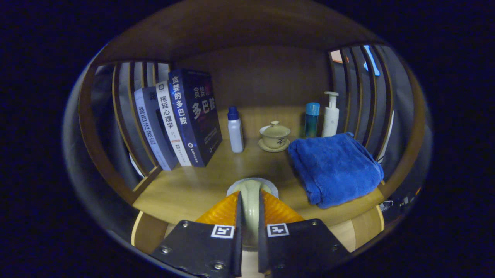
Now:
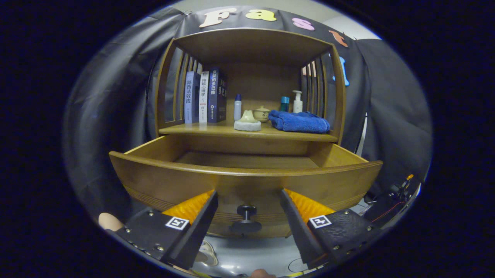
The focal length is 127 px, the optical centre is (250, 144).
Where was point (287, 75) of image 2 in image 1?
[309, 61]
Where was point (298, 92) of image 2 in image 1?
[333, 95]
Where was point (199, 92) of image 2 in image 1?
[164, 122]
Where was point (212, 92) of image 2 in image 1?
[183, 121]
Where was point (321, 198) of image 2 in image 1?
out of view
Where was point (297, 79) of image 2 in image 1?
[325, 67]
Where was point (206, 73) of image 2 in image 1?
[164, 85]
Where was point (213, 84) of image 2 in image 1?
[179, 105]
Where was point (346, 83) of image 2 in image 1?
[376, 73]
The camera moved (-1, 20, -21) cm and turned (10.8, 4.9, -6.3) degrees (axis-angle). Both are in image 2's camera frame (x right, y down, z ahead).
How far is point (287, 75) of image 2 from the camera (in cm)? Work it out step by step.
In image 1: (309, 61)
Lens distortion: too large to triangulate
Depth by eye ≈ 55.2 cm
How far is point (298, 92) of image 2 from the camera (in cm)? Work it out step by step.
In image 1: (333, 95)
Lens distortion: too large to triangulate
Depth by eye ≈ 50.7 cm
